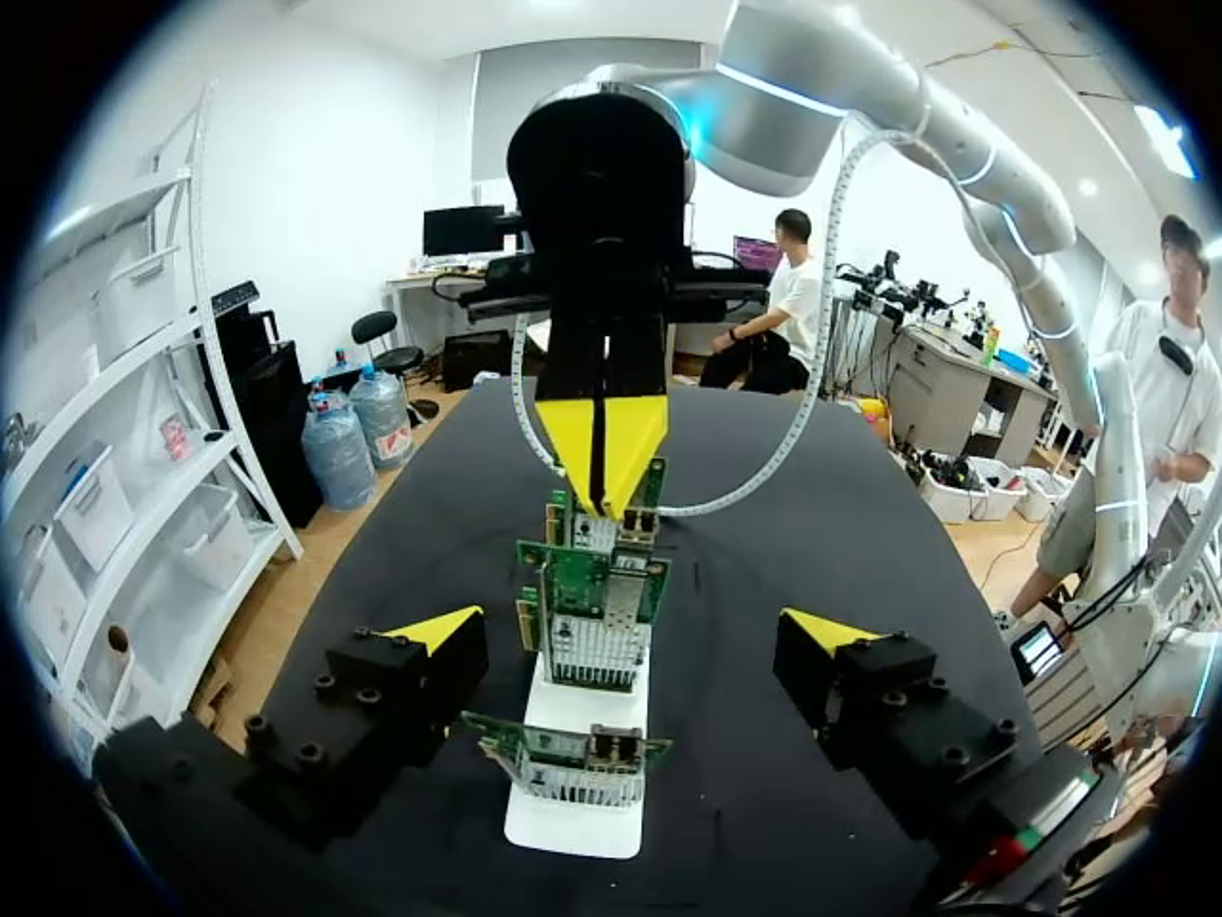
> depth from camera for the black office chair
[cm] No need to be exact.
approx. 181 cm
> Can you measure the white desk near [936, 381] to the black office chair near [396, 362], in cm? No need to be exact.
approx. 268 cm
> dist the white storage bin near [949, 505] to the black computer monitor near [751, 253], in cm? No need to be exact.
approx. 192 cm
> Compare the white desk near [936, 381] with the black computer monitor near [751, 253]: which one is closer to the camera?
the white desk
